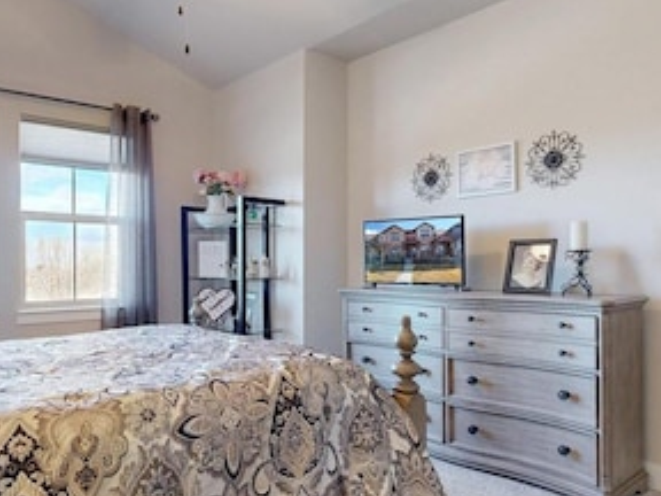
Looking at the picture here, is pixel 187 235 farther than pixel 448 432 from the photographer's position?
Yes

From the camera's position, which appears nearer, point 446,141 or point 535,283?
point 535,283

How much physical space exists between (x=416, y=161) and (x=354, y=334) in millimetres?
1255

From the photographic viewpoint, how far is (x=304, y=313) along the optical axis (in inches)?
159

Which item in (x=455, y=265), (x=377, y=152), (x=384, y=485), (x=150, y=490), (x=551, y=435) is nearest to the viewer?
(x=150, y=490)

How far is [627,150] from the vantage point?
300 cm

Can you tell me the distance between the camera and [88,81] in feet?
14.2

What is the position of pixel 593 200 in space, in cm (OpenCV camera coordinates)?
(138, -22, 311)

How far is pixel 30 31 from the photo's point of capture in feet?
13.5

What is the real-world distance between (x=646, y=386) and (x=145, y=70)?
13.5 ft

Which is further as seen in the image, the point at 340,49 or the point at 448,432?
the point at 340,49

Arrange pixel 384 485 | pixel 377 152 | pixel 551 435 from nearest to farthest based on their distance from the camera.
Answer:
pixel 384 485 → pixel 551 435 → pixel 377 152

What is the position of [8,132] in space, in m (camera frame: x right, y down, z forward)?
(-2.26, -0.78, 3.94)

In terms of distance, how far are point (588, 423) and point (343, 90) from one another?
292cm

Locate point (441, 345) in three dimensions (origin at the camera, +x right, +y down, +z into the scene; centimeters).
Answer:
(62, 57, 316)

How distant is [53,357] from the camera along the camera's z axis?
1964 mm

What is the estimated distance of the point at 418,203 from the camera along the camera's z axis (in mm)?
3921

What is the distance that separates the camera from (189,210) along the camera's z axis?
177 inches

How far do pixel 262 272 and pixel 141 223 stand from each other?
39.8 inches

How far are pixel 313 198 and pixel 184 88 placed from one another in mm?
1605

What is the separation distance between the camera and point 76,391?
4.52 ft

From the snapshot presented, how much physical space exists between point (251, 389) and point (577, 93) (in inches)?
102

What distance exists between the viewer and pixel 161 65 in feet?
15.5
